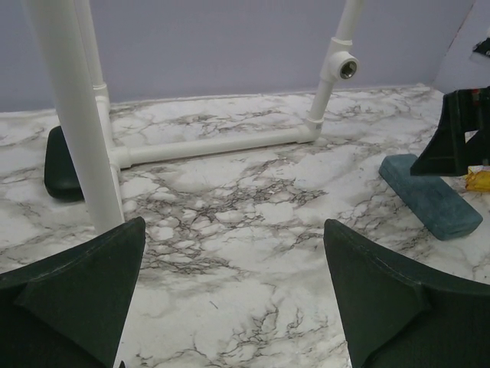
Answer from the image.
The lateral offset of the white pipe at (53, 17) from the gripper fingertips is 9.6 cm to the left.
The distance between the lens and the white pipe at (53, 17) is 15.8 cm.
